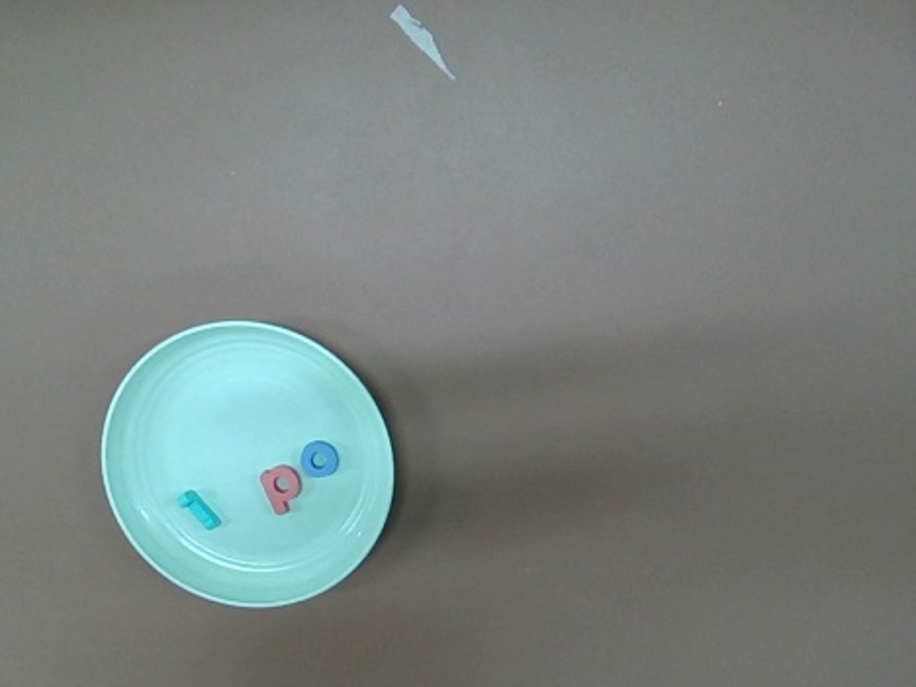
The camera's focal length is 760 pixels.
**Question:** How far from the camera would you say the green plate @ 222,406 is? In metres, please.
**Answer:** That's 0.518m.

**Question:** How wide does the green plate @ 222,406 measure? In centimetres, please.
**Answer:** About 19.8cm.

